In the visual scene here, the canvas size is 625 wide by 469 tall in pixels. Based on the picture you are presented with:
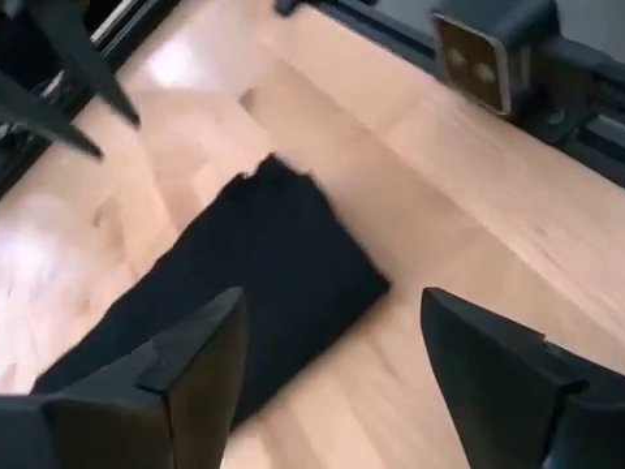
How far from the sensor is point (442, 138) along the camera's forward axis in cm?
21.9

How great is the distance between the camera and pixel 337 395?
189 mm

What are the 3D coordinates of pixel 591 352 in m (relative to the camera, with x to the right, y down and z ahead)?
(0.097, 0.041, 0.147)

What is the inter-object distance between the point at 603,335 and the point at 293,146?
196 millimetres

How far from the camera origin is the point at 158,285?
286mm

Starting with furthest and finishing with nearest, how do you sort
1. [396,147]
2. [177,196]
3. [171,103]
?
[171,103], [177,196], [396,147]

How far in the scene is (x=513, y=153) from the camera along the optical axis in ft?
0.637

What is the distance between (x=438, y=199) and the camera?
205 millimetres

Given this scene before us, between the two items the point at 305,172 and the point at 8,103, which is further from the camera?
the point at 305,172

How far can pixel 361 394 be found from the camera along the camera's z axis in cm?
18.4

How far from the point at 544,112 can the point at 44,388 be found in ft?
1.166

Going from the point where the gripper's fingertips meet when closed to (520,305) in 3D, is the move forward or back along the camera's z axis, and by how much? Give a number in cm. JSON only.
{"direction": "forward", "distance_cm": 5.6}

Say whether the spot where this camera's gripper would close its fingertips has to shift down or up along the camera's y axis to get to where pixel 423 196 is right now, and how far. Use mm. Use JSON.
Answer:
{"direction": "up", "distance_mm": 39}

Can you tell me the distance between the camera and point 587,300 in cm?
15.5

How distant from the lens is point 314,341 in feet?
0.671

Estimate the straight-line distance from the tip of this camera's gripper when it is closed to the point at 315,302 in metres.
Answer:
0.106

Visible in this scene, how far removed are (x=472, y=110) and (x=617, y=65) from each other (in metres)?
0.072

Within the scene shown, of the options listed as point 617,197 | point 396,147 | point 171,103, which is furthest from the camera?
point 171,103

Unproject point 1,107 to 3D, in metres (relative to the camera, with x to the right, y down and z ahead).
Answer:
(-0.132, -0.054, 0.174)

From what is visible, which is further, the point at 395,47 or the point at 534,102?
the point at 395,47

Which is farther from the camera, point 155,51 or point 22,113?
point 155,51

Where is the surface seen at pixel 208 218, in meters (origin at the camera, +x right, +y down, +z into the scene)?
(-0.071, -0.011, 0.288)

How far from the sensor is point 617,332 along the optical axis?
146 mm

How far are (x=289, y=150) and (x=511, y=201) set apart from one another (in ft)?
0.471

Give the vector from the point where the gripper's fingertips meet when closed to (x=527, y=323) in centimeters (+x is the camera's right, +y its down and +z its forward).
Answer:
(7.5, 1.4, 5.2)

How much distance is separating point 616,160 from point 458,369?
130 millimetres
